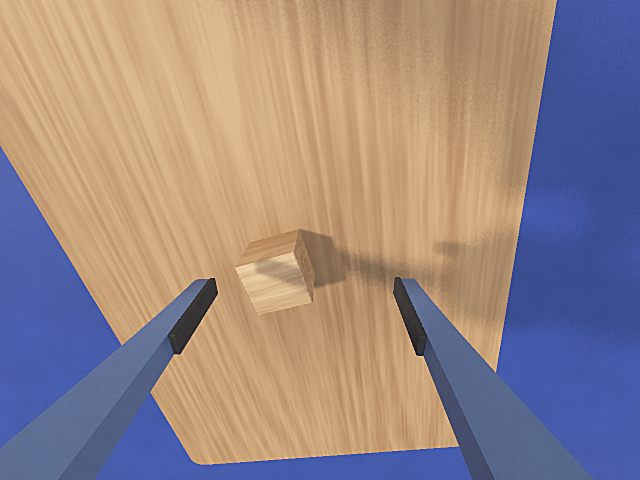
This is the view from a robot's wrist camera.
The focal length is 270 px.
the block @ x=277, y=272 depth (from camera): 13.8 cm
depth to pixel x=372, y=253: 16.8 cm
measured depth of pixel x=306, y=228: 16.2 cm
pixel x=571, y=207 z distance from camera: 15.5 cm
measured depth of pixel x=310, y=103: 13.4 cm
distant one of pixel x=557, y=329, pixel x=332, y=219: Pixel x=557, y=329
